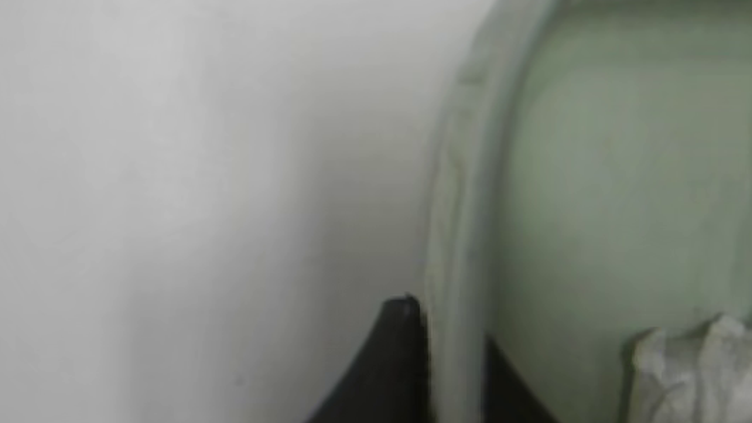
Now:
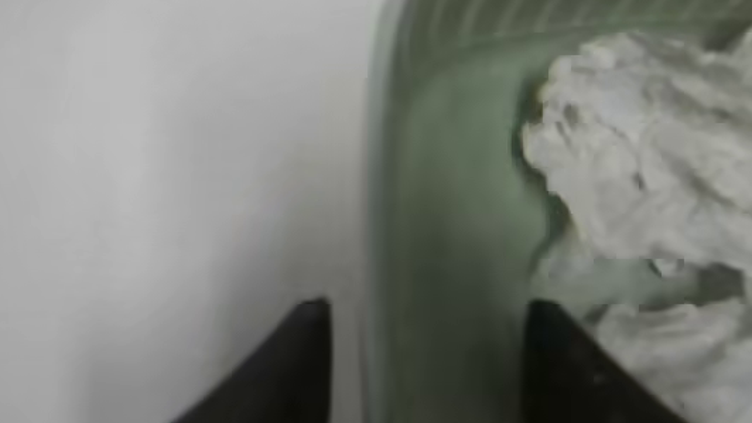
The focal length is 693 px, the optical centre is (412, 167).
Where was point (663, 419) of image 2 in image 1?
on the gripper
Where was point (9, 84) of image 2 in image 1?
out of view
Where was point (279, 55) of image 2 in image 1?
out of view
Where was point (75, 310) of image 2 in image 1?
out of view
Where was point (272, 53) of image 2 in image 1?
out of view
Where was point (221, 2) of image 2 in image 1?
out of view
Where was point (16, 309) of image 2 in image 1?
out of view
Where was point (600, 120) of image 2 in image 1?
out of view
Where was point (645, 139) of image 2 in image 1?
out of view
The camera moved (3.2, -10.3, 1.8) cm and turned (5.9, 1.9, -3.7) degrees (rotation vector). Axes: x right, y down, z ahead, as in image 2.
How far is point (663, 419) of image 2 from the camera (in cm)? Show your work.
In image 1: it moves with the camera, so can't triangulate
Depth by eye ≈ 8.1 cm
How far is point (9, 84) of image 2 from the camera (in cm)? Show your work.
In image 1: out of view, so can't triangulate
Depth by eye ≈ 15.0 cm
